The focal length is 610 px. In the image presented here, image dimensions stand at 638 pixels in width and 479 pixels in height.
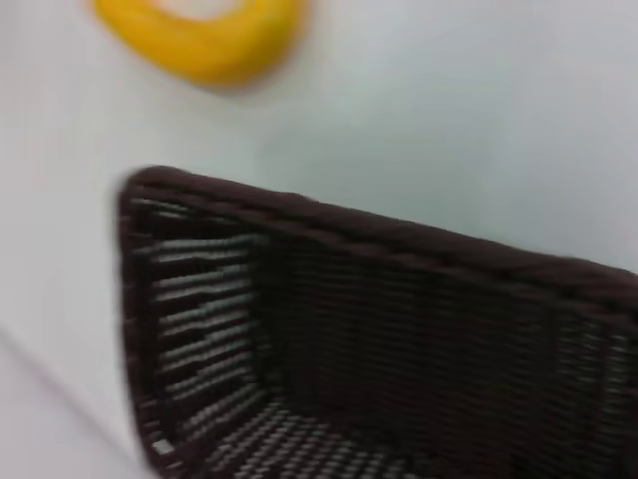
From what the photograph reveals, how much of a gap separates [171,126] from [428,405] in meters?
0.253

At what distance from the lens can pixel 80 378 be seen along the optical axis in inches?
21.89

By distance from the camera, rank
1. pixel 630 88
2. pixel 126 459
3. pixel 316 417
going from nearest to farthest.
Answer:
pixel 630 88 → pixel 316 417 → pixel 126 459

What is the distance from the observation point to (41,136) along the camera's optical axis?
52.5cm

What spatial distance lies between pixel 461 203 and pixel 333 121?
0.291 feet

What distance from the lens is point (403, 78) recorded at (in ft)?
1.046

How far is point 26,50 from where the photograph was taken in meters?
0.514

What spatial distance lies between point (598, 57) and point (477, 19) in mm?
59

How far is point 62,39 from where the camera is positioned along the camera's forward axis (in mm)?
484

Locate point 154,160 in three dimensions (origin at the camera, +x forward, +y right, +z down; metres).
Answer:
(0.446, -0.116, -0.060)

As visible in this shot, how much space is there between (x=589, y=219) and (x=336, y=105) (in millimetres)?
147

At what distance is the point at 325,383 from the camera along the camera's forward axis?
14.55 inches

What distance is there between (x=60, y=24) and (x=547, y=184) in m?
0.392

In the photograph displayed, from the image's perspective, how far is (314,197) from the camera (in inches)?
14.39

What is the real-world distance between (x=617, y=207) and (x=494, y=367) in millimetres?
97

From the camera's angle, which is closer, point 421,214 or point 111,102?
point 421,214

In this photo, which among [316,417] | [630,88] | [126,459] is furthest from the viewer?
[126,459]

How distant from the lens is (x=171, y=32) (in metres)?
0.372

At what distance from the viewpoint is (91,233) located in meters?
0.510

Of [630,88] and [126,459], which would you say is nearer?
[630,88]

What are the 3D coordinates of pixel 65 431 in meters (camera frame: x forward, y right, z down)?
(0.588, -0.236, 0.182)

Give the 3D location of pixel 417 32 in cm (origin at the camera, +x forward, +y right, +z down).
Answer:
(31.0, 5.3, -10.7)
